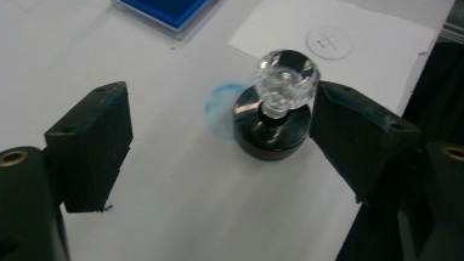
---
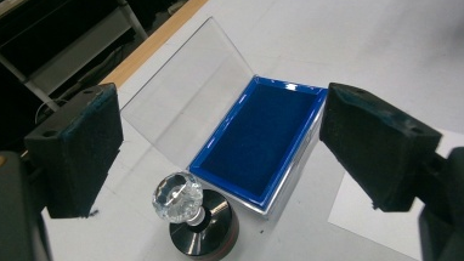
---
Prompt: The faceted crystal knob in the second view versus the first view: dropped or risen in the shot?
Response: Dropped.

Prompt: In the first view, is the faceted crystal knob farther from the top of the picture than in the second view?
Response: No.

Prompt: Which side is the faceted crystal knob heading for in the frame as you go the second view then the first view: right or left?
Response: Right.

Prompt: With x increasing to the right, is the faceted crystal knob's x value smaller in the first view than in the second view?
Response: No.

